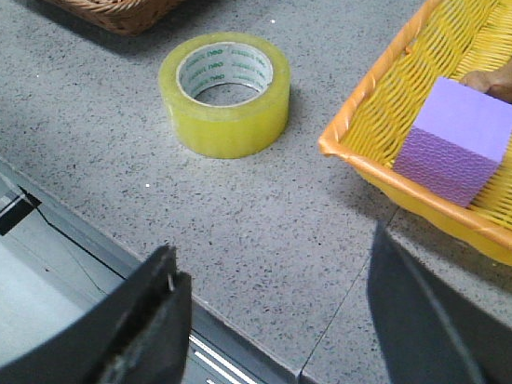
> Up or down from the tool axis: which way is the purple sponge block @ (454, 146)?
down
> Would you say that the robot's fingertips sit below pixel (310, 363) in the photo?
no
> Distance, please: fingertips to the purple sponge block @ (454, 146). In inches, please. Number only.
8.9
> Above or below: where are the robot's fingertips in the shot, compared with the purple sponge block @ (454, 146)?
below
